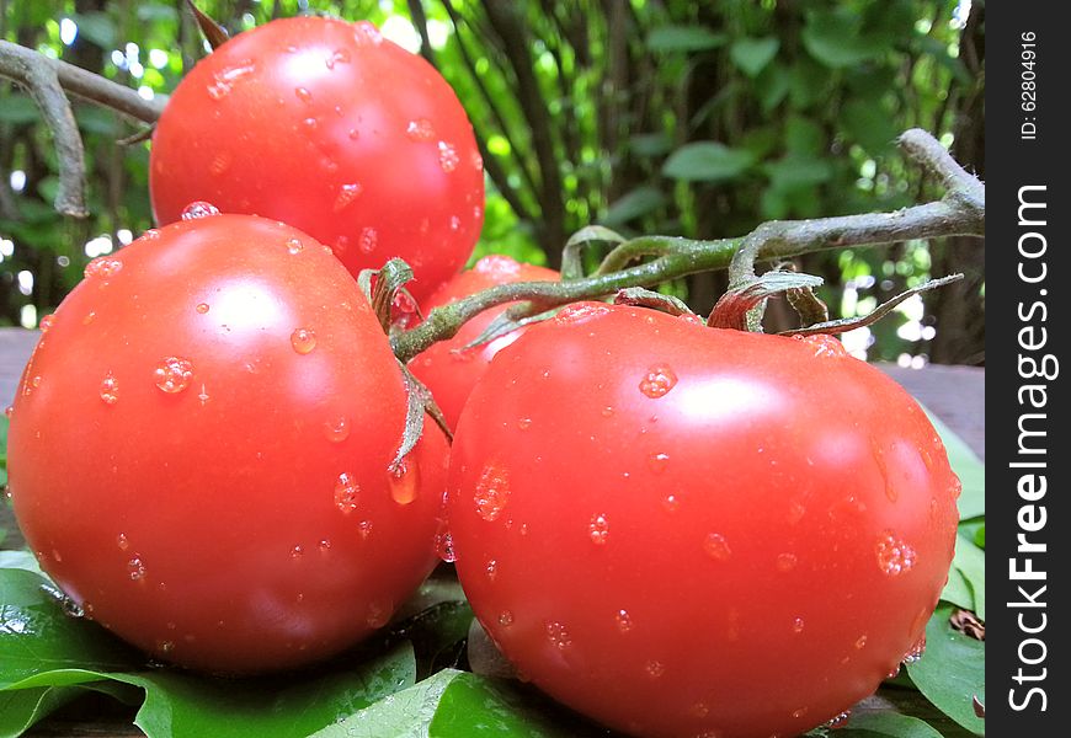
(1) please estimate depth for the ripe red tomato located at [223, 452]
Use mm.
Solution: 209 mm
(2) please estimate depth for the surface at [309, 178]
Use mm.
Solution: 245 mm
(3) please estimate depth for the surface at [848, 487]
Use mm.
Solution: 201 mm
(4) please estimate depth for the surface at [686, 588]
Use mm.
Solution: 199 mm
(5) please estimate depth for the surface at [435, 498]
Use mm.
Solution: 227 mm
